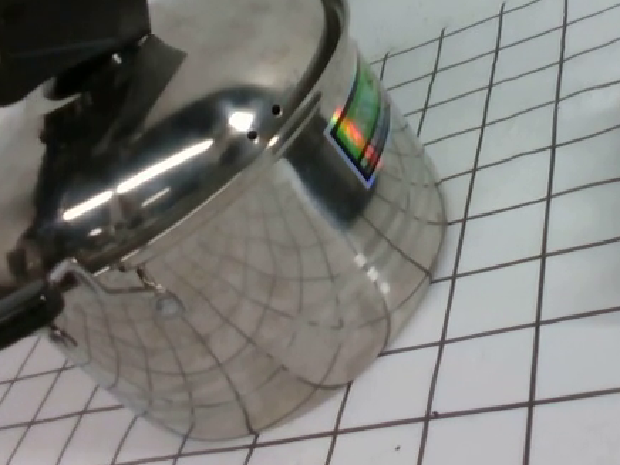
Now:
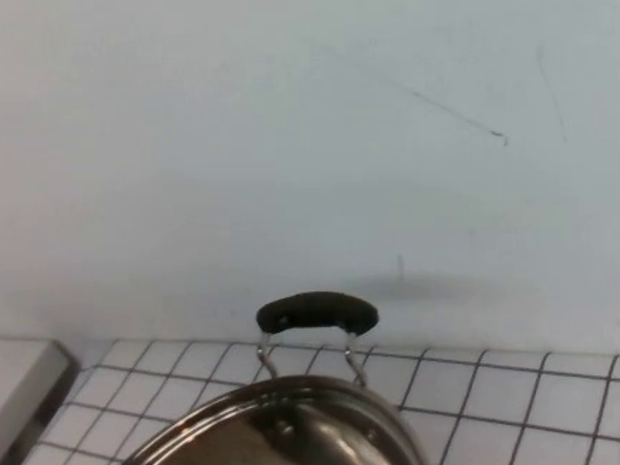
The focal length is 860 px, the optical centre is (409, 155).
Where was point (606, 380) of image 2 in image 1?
[495, 18]
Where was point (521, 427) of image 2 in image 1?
[428, 76]
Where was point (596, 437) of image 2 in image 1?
[494, 51]
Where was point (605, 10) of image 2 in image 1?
out of view
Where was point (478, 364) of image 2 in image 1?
[382, 59]
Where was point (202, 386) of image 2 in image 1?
hidden
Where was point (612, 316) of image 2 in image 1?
out of view
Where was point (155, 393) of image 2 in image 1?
hidden
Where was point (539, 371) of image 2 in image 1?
[437, 39]
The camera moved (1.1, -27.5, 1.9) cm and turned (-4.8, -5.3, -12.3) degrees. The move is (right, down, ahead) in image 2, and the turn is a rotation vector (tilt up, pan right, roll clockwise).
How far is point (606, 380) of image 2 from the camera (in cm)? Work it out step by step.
In image 1: (495, 18)
Lens distortion: small
Without the rotation = (495, 18) rotated by (4.8, 5.3, 12.3) degrees = (614, -28)
Disparity in y = -28 - 380 = -408 px
Pixels from centre = -28 - 155 = -183 px
Depth = (focal length * move down - pixels from centre * move ahead) / disparity = (860 * (-27.5) - (-183) * 1.9) / (-408) = (-23650 - (-347.7)) / (-408) = -23302.3 / (-408) = 57.1 cm
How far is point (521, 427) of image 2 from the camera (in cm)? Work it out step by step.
In image 1: (428, 76)
Lens distortion: small
Without the rotation = (428, 76) rotated by (4.8, 5.3, 12.3) degrees = (533, 17)
Disparity in y = 17 - 427 = -410 px
Pixels from centre = 17 - 155 = -138 px
Depth = (focal length * move down - pixels from centre * move ahead) / disparity = (860 * (-27.5) - (-138) * 1.9) / (-410) = (-23650 - (-262.2)) / (-410) = -23387.8 / (-410) = 57.0 cm
